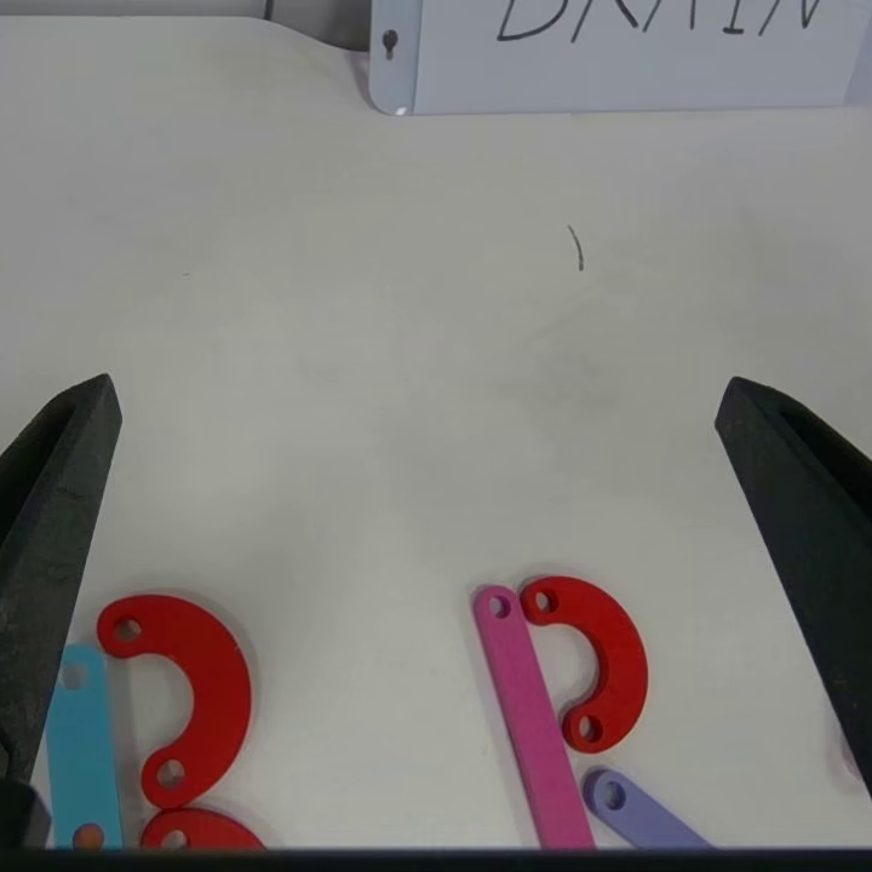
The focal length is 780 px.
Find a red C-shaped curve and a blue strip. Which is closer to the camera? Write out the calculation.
Red C-shaped curve: pixel (149, 625), depth ≈ 27.4 cm
Blue strip: pixel (84, 791), depth ≈ 24.6 cm
Comparison: 24.6 < 27.4
Closer to the camera: blue strip
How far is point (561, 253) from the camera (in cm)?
39.3
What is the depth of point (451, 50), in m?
0.39
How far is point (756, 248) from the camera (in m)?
0.43
